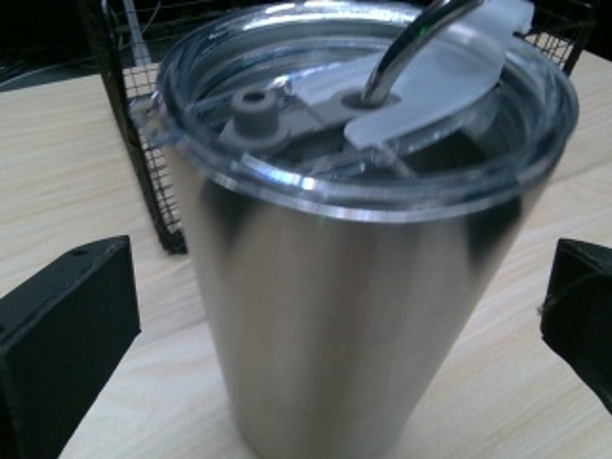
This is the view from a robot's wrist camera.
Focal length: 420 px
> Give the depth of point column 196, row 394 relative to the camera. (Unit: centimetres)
20.2 cm
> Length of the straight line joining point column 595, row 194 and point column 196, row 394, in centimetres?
31.5 cm
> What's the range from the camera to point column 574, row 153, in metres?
0.351 m
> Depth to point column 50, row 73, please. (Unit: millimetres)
1756 mm
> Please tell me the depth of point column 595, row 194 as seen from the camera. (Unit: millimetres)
315 mm
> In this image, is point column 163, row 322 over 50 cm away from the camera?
no
